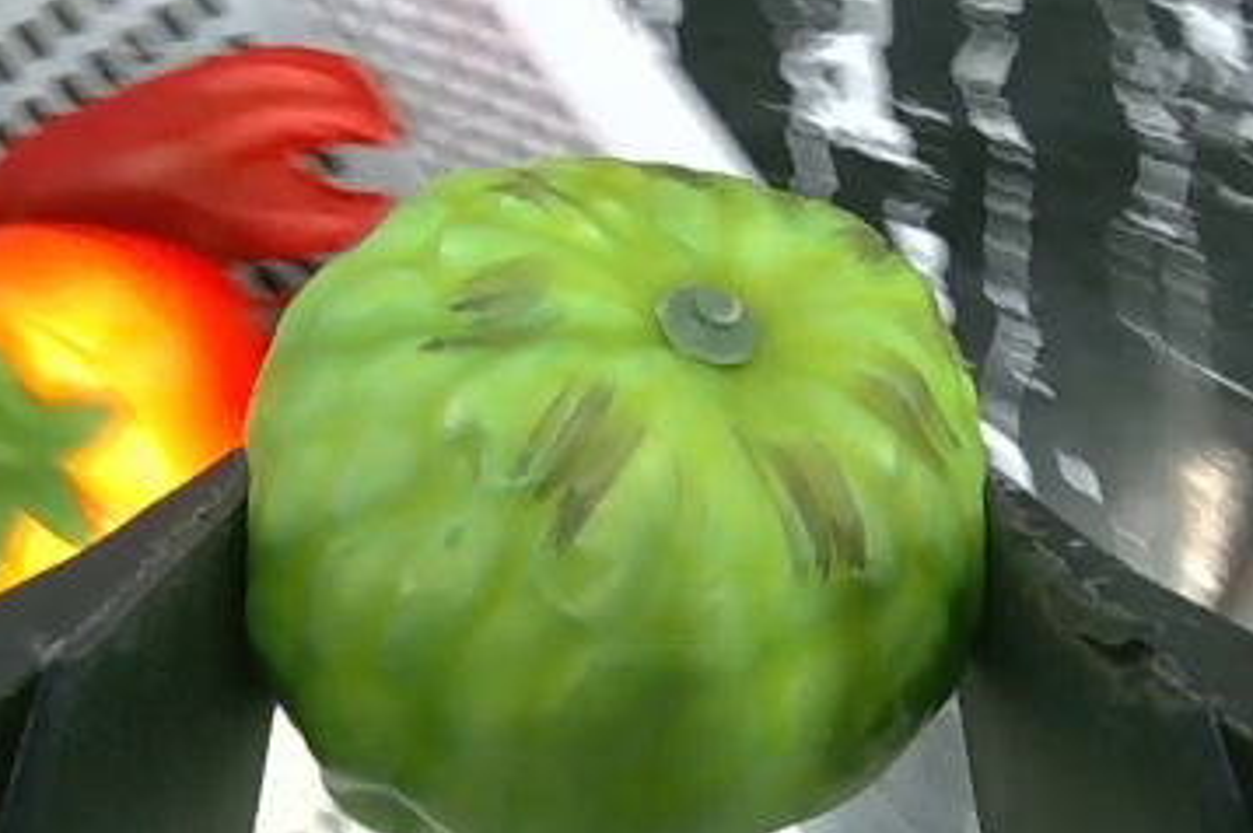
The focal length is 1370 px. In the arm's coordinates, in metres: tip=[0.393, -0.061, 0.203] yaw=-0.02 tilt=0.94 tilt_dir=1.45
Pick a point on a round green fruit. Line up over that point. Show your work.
Round green fruit: at (621, 467)
Where the gripper would land: (628, 497)
Offset right in the picture ≈ -0.006 m
Offset up in the picture ≈ 0.005 m
Picture right, in the arm's axes = (cos(yaw), sin(yaw)) = (cos(-0.02), sin(-0.02)) = (1.000, -0.020)
Picture up, in the arm's axes = (-sin(yaw), cos(yaw)) = (0.020, 1.000)
Move = offset right * picture right + offset up * picture up = -0.006 * (1.000, -0.020) + 0.005 * (0.020, 1.000) = (-0.006, 0.005) m
Target = tip + move = (0.393, -0.061) + (-0.006, 0.005) = (0.387, -0.056) m
Length of the move = sqrt((-0.006)^2 + 0.005^2) = 0.008 m
Lined up before the move (within 0.02 m)? 0.008 < 0.02, so yes
